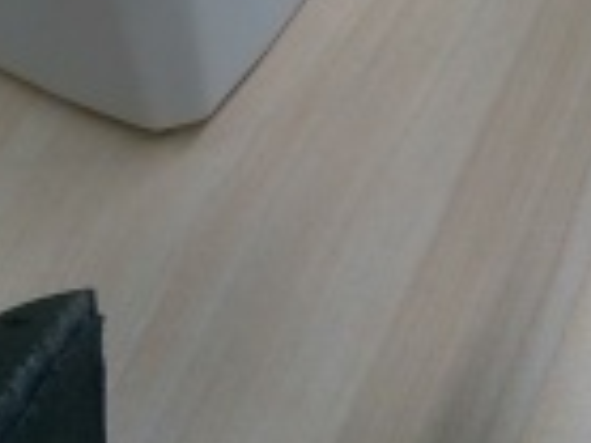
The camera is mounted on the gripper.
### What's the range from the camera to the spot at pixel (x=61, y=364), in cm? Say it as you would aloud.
nine centimetres

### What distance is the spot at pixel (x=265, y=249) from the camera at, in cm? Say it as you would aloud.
seventeen centimetres

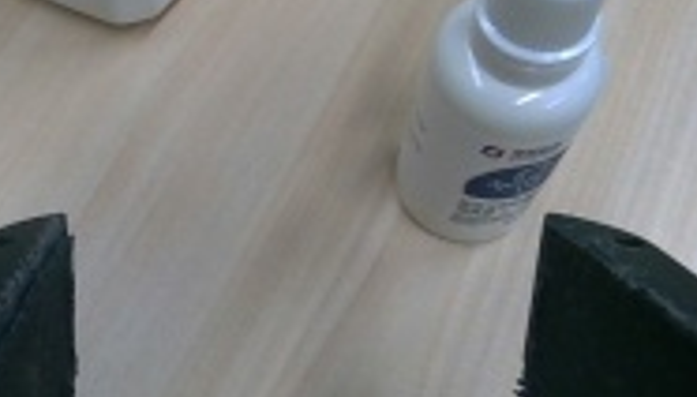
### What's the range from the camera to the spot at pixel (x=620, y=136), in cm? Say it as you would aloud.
twenty-one centimetres

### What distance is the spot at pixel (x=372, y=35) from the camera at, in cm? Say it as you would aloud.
twenty-one centimetres

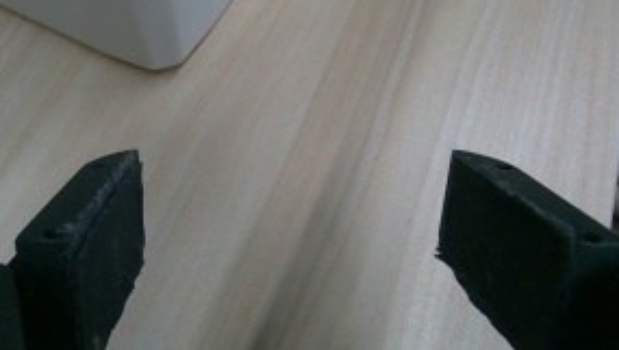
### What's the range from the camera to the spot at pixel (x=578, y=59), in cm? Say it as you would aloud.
nineteen centimetres

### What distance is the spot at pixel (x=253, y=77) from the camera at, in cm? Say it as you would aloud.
seventeen centimetres

